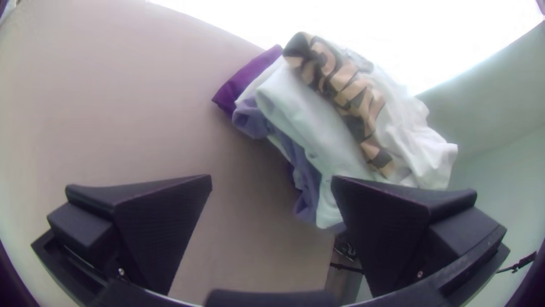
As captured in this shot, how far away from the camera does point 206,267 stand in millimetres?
219

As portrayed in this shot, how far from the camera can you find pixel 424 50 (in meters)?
0.480

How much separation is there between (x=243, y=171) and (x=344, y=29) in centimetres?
53.7

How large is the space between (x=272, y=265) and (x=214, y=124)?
9.84 inches

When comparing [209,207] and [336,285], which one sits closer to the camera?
[209,207]

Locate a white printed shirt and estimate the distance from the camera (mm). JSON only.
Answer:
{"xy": [409, 136], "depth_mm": 201}

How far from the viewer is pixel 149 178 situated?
0.737ft

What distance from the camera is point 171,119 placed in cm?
26.7

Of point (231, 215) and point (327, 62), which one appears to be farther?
point (231, 215)

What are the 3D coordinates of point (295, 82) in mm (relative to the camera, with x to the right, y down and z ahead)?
(24, -51, 205)

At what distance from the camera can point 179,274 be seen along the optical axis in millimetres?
196

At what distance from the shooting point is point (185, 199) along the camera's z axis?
0.250 feet

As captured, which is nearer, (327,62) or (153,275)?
(153,275)

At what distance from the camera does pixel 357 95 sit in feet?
0.632

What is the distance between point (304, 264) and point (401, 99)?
321mm

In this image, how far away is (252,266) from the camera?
0.823 feet

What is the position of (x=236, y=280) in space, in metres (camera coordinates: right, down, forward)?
(-0.056, 0.230, 0.230)

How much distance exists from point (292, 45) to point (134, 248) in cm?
22.2
